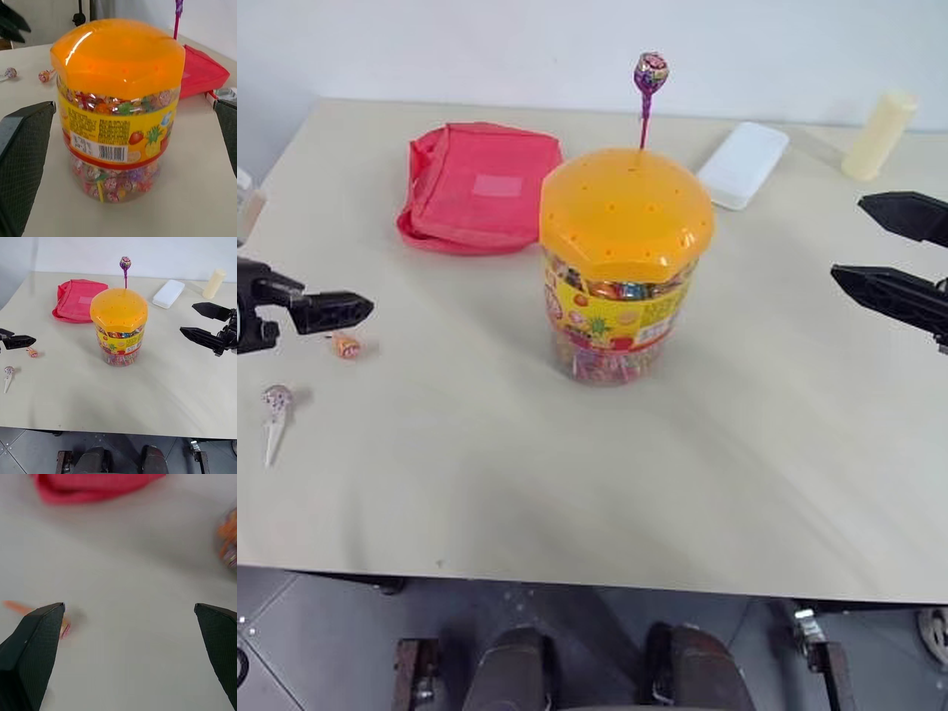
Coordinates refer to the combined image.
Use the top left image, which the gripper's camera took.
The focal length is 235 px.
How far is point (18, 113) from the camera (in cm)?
7.8
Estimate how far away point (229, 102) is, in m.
0.09
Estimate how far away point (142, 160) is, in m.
0.27
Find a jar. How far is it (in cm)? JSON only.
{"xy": [117, 107], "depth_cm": 21.8}
